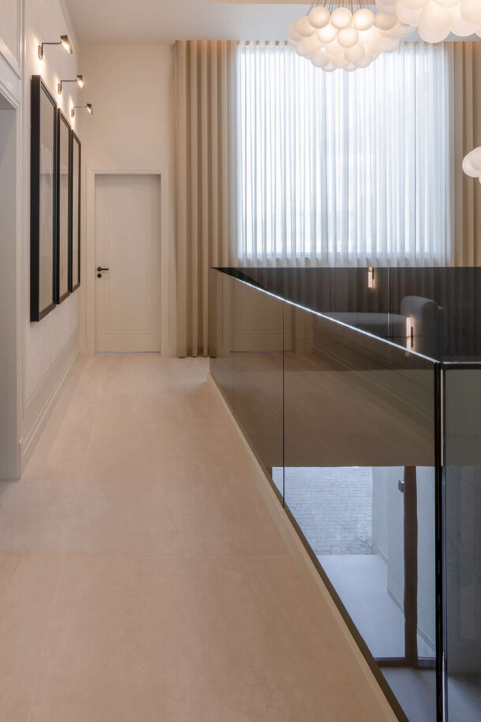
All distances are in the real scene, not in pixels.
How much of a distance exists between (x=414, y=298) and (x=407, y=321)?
39 cm

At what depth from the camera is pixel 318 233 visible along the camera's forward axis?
7436 millimetres

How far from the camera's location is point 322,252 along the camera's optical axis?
7447 millimetres

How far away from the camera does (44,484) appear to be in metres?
3.45

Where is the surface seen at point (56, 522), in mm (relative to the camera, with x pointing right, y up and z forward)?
(-824, -704, 3025)

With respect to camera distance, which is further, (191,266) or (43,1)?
(191,266)

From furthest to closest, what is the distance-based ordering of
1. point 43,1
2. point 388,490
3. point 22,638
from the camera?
point 43,1 → point 22,638 → point 388,490

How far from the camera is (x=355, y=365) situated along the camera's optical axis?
6.76 feet

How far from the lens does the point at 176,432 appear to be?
446 cm

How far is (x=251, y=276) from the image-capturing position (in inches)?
222

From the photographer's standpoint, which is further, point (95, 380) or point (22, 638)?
point (95, 380)

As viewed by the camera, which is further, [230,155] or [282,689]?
[230,155]

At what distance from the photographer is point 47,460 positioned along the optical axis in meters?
3.81

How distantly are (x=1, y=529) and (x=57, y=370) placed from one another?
230cm

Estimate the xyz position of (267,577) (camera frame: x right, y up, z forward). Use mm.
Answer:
(85, -793, 2670)

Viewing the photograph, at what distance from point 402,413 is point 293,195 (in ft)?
19.6

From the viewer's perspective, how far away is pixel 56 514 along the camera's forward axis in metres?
3.11

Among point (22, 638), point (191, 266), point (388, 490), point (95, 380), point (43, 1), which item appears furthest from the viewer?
point (191, 266)

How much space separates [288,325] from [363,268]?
14.4ft

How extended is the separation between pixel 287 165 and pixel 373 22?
3302mm

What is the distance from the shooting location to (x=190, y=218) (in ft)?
23.5

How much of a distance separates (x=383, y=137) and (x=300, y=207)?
3.92 feet

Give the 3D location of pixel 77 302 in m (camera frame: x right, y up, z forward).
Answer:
(-1.71, 0.63, 6.89)
